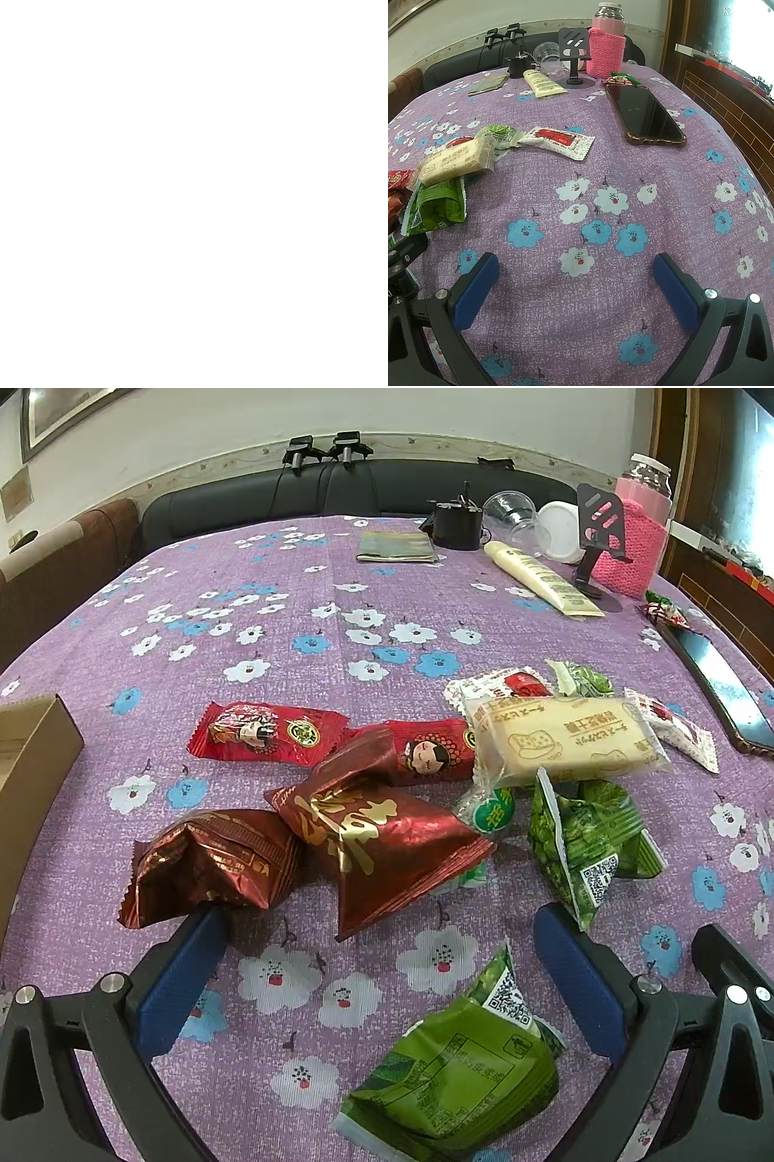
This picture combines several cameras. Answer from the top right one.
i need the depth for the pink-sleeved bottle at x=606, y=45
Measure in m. Around 0.269 meters
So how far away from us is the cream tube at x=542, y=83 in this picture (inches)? Around 10.8 inches
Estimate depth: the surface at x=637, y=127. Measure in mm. Around 192 millimeters
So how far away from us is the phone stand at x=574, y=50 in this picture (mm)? Around 267 millimeters
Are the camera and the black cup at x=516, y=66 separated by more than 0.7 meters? No
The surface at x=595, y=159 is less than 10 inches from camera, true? Yes
